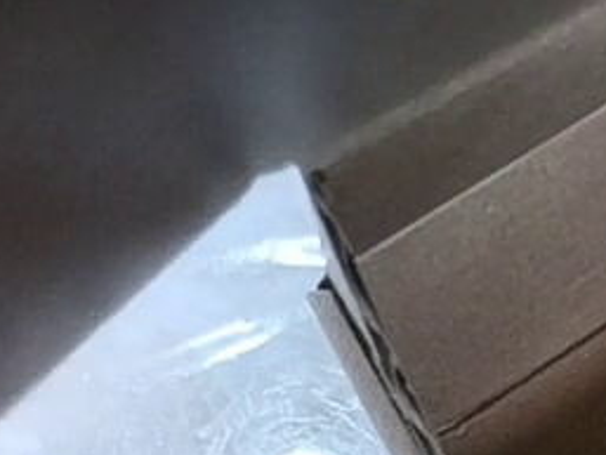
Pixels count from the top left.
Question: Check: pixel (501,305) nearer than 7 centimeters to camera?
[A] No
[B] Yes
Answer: A

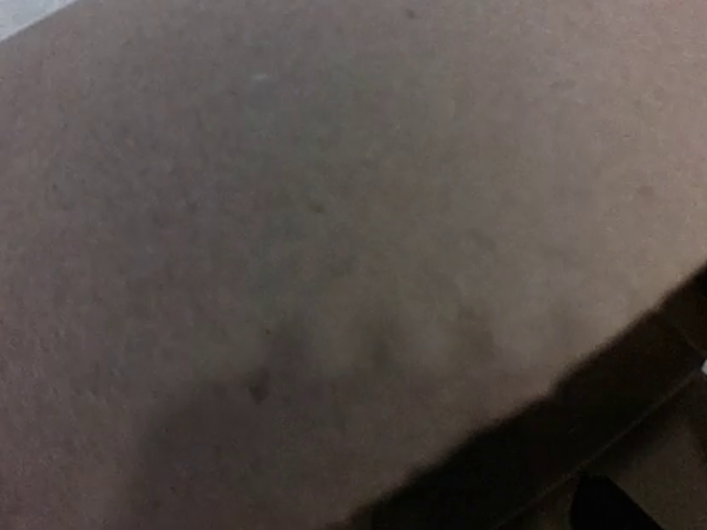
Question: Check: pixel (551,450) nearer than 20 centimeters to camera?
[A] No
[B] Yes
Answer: B

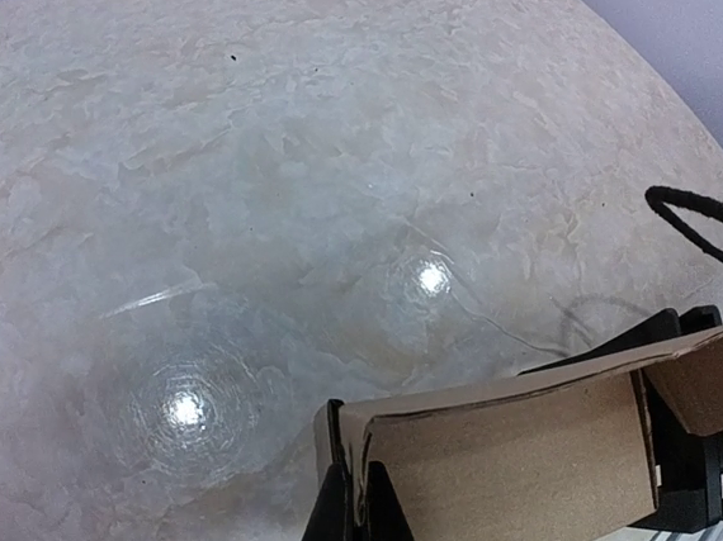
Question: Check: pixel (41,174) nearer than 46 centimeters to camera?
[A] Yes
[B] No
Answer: A

